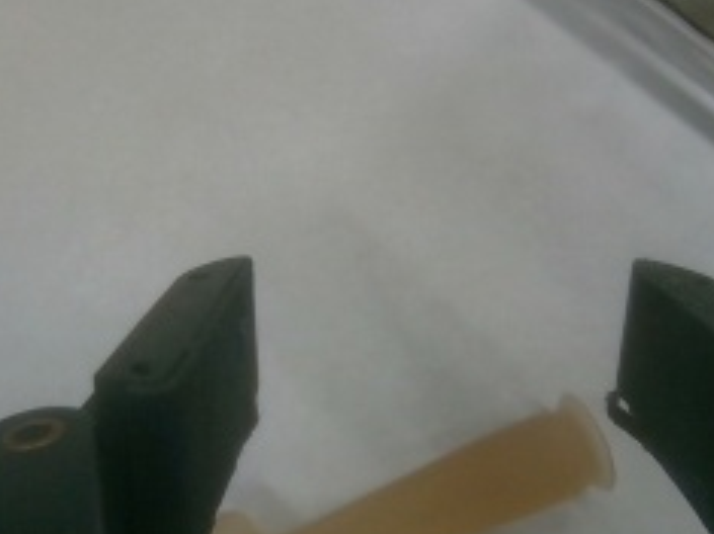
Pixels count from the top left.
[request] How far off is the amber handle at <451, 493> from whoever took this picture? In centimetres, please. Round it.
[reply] Somewhere near 14cm.
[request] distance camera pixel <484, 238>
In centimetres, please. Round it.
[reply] Pixel <484, 238> sits about 16cm away.
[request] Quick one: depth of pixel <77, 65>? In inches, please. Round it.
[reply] Somewhere near 7in.
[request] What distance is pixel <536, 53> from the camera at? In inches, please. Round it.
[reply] About 7in.
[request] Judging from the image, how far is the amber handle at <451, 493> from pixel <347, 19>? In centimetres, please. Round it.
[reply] roughly 12cm
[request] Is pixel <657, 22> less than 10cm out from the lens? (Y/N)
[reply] N
